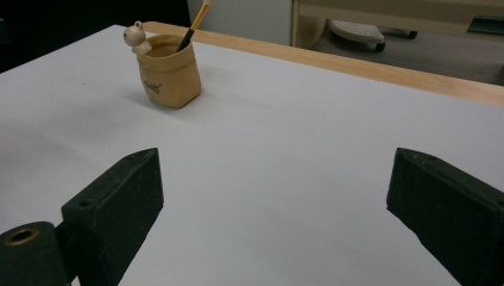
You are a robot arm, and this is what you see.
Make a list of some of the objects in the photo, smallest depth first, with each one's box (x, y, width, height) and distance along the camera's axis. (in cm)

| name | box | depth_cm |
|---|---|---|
| white animal figurine | [124, 21, 28, 34] | 31.1 |
| brown pen holder | [137, 35, 64, 73] | 32.8 |
| office chair | [329, 20, 88, 32] | 167.9 |

